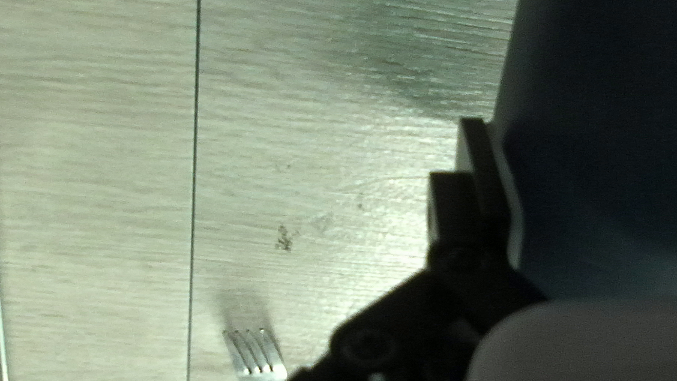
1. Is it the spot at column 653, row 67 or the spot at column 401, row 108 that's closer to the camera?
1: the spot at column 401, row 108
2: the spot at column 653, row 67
2: the spot at column 653, row 67
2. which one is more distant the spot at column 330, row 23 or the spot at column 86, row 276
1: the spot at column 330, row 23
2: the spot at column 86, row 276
2: the spot at column 86, row 276
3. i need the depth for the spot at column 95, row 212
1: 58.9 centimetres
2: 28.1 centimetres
2: 28.1 centimetres
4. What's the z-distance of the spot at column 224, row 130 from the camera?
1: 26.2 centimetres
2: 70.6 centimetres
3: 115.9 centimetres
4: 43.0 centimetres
1: 26.2 centimetres
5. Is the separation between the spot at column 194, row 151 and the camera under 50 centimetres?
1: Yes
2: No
1: Yes
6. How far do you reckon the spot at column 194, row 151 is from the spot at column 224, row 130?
1.6 centimetres
